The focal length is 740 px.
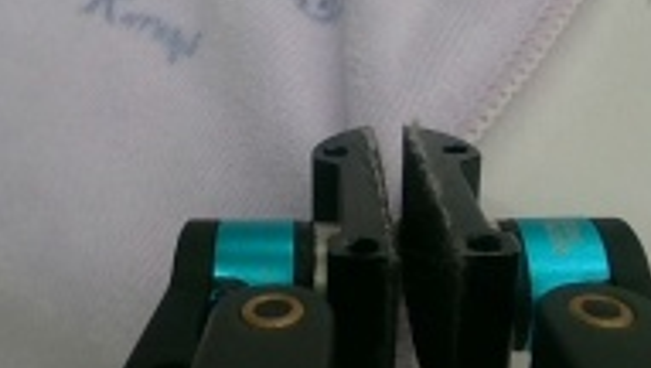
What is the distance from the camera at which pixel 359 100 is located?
11.4 cm

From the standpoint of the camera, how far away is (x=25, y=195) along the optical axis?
0.365 feet

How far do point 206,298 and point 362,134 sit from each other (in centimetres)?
3.5

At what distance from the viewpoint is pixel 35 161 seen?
115 millimetres

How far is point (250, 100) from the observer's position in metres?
0.117

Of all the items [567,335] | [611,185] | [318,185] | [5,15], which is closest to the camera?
[567,335]

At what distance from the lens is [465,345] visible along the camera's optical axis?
7.7 cm

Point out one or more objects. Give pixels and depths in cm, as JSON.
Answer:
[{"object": "towel", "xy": [18, 66], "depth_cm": 13.0}]

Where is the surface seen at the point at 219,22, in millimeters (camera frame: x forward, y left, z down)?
(130, 19, -29)

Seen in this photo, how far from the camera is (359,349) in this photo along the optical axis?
79 millimetres

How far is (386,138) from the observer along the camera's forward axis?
10.9 cm

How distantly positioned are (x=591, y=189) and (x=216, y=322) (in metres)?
0.073

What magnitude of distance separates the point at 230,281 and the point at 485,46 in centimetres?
6.4

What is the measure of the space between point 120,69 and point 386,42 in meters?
0.046

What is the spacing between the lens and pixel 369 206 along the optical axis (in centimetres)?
8.4

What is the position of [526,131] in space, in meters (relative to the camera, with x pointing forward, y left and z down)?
(0.123, -0.033, -0.009)

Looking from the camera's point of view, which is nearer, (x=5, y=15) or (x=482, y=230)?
(x=482, y=230)
